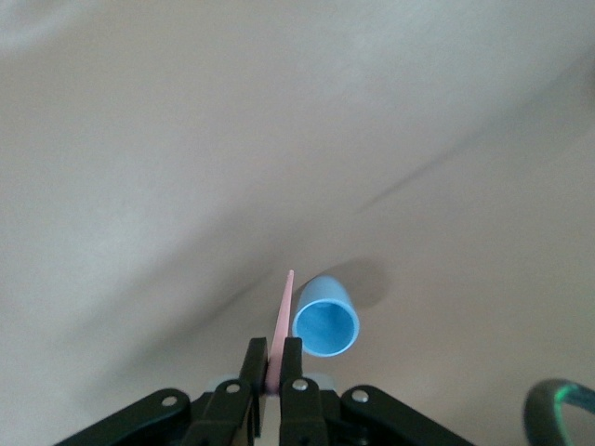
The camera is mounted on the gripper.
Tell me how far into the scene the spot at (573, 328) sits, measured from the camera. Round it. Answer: About 54 centimeters.
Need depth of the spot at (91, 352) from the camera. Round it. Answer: Around 57 centimeters.
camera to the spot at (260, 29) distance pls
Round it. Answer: The spot at (260, 29) sits about 45 centimeters away.
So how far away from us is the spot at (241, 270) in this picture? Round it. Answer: The camera is 53 centimeters from the spot at (241, 270).
